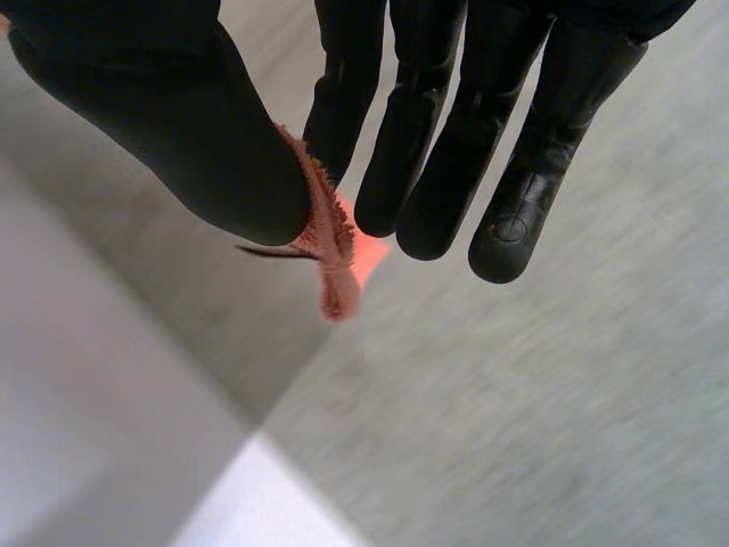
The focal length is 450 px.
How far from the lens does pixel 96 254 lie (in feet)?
2.040

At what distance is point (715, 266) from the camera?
0.571 meters

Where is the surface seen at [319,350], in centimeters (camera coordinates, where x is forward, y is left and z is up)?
(60.6, 5.5, -10.9)

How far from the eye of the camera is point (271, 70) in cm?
60.4

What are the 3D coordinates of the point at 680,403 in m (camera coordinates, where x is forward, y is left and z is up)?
(0.579, -0.417, -0.175)

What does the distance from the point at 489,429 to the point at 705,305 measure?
321 mm

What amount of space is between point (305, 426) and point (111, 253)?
1.184 feet

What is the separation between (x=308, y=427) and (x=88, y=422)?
0.861 feet

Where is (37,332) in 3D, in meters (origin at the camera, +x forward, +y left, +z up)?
(0.514, 0.374, -0.072)

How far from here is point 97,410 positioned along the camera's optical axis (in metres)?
0.512

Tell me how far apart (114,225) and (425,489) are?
559 millimetres

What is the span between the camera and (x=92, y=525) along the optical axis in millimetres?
423

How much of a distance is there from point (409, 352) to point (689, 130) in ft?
1.509

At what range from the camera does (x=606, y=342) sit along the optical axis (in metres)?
0.583

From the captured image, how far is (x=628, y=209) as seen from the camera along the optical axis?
22.72 inches

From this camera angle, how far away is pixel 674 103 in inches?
22.45

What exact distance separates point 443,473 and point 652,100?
55.8 centimetres

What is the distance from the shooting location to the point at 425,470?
1.972 feet
